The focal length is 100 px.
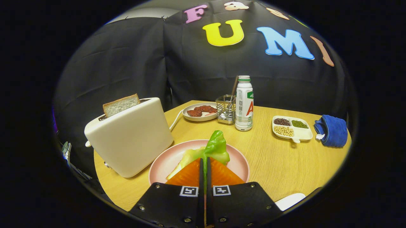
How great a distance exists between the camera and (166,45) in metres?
0.695

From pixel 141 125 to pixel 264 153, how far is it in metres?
0.318

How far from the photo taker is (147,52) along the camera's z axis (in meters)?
0.621

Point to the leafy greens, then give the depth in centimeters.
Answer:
(213, 148), 15.6 centimeters

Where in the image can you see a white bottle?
(244, 104)

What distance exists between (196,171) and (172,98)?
959mm

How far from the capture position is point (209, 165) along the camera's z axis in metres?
0.113

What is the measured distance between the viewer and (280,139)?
0.852ft

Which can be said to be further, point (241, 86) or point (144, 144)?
point (241, 86)

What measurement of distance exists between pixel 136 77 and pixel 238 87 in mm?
794

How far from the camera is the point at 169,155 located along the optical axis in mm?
241

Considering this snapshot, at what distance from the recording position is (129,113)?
17.6 cm

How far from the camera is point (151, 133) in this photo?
0.776ft

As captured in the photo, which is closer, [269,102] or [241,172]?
[241,172]

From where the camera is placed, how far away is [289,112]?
421mm

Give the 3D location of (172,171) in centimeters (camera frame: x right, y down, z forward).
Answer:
(-7.8, 14.1, 20.3)

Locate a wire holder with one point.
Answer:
(226, 109)

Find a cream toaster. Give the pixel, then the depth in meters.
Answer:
[130,139], 0.179 meters

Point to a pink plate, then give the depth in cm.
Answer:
[165, 161], 22.4 cm

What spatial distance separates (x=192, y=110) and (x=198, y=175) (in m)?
0.465

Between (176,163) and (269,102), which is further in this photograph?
(269,102)

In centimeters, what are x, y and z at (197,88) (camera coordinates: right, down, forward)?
(-6.4, -26.5, 76.6)
